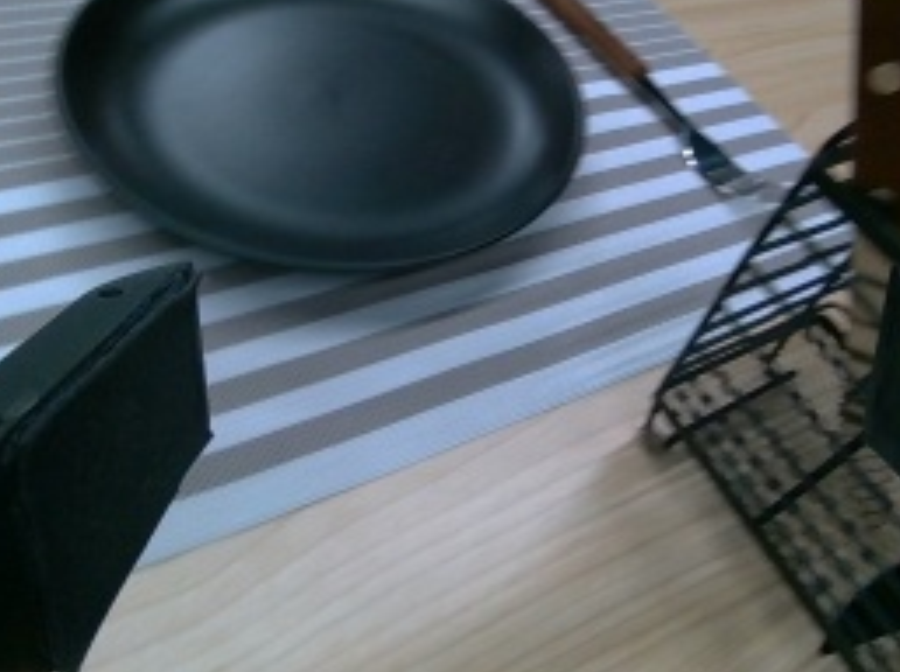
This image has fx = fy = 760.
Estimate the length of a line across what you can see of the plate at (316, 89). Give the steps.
Real size ≈ 20.5 cm
Edges: (59, 85), (583, 122)
Size in pixels = √((583 − 59)² + (122 − 85)²) = 525 px
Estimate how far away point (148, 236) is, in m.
0.27
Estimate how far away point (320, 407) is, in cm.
24.3
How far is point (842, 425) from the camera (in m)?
0.28
